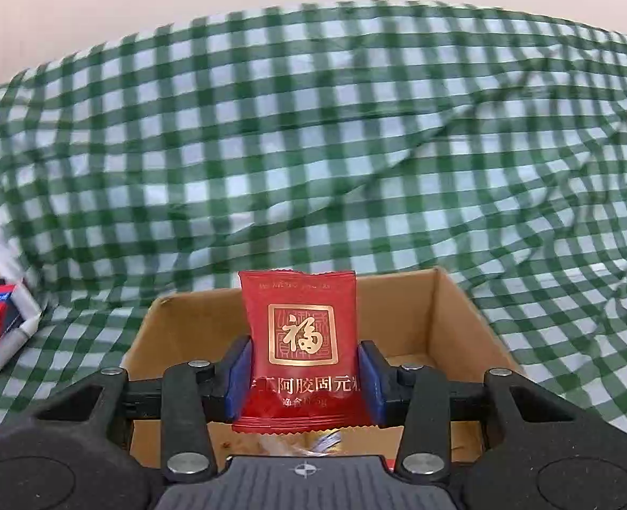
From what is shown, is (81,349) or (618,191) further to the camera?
(618,191)

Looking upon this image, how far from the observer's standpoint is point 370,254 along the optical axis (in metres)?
0.597

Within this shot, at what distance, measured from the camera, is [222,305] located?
374mm

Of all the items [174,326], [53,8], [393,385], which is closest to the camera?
[393,385]

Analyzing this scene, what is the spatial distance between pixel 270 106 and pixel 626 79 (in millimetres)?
761

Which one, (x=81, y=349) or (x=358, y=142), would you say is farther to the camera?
(x=358, y=142)

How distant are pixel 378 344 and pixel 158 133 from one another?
0.448m

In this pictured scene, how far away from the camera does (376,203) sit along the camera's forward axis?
2.001ft

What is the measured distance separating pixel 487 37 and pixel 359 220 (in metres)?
0.407

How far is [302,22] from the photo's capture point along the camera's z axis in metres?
0.563

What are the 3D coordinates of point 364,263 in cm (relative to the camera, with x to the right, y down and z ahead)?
(7.5, 1.3, 58.9)

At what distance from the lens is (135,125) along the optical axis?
1.853 feet

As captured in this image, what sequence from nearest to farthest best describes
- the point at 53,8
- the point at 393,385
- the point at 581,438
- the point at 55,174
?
1. the point at 581,438
2. the point at 393,385
3. the point at 55,174
4. the point at 53,8

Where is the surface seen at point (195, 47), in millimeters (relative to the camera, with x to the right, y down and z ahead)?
(-185, -328, 554)

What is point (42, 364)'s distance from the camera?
1.490 feet

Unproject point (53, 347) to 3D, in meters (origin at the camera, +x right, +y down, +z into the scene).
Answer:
(-0.375, 0.135, 0.479)

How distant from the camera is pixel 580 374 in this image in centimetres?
37.5

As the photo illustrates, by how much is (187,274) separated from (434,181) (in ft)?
1.353

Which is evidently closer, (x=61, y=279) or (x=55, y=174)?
(x=55, y=174)

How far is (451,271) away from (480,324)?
270mm

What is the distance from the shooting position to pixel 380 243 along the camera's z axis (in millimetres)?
602

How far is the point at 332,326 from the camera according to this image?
0.144 m

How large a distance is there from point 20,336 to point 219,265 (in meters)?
0.325
